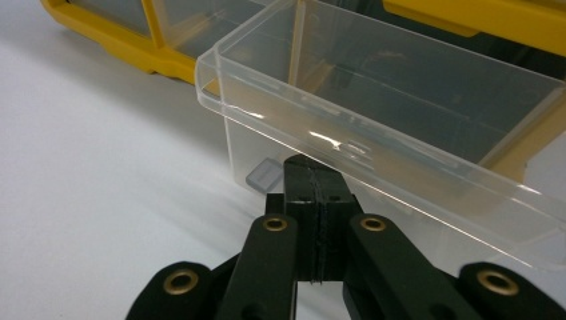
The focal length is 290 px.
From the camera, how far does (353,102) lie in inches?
6.81

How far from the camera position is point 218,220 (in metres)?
0.17

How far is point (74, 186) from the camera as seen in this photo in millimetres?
179

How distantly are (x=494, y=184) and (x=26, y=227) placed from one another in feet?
0.72

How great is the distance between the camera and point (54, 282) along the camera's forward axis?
0.15 metres

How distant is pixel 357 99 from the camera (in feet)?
0.56

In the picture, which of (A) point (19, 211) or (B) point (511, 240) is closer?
(B) point (511, 240)

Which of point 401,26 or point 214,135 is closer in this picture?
point 401,26

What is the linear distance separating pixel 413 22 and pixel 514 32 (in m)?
0.04

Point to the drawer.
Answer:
(401, 100)

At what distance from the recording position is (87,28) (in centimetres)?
24.9

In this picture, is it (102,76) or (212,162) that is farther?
(102,76)

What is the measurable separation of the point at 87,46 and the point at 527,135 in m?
0.34

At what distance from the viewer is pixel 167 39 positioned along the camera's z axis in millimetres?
223

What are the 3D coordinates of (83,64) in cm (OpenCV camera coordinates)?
(-17.4, -8.3, 25.2)

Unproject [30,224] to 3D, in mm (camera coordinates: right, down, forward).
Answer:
(-143, 37, 163)

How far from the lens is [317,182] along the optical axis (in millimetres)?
94

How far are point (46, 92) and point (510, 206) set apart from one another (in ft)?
0.97
